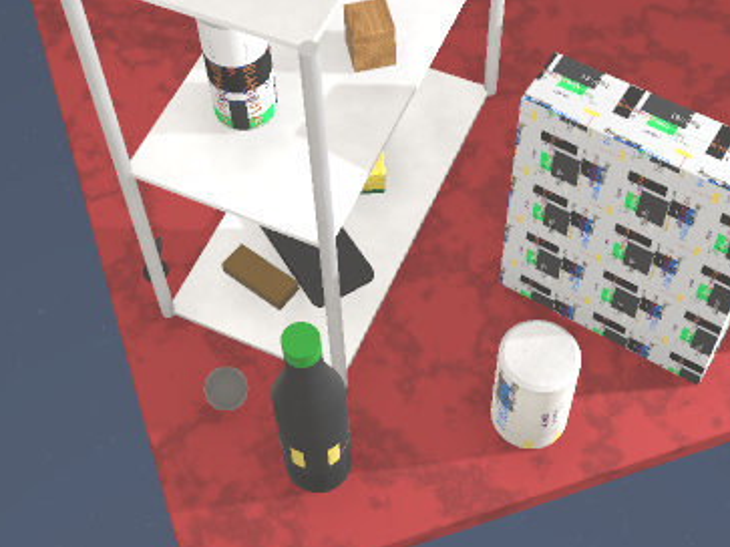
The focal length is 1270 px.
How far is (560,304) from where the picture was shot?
120.1cm

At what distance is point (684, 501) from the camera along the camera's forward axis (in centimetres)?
189.1

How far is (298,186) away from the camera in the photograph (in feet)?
3.30

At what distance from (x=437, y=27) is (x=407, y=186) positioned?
235 mm

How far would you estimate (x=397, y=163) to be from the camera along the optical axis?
1301mm

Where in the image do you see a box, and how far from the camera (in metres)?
[636, 214], 1.025 metres

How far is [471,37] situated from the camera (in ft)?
4.57

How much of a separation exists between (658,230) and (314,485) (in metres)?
0.36

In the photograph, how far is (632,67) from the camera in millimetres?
1364

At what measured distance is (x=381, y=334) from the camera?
120.8 centimetres

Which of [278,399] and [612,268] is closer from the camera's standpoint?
[278,399]

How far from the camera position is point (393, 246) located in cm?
125.1

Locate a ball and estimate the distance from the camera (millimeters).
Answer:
(226, 389), 1141 millimeters

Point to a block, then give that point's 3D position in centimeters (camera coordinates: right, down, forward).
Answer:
[371,35], at (0.5, -19.4, 102.8)

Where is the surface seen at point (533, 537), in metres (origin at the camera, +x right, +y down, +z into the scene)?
(0.238, 0.375, 1.867)

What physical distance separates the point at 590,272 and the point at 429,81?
33.0cm

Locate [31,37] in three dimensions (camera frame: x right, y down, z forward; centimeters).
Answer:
(-64.5, -45.6, 238.3)

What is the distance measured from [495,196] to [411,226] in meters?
0.09

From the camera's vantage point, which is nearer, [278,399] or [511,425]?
[278,399]
